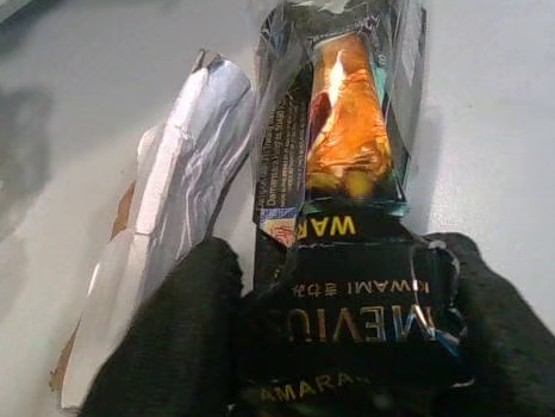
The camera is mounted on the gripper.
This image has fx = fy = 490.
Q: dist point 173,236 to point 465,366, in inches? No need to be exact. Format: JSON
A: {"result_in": 3}
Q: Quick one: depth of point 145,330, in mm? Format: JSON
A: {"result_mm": 70}
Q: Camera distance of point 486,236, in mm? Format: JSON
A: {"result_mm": 105}
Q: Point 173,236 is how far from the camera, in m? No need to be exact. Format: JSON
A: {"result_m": 0.11}
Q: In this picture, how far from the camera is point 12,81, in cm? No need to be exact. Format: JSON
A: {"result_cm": 19}
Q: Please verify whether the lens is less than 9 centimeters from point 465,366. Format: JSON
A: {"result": true}
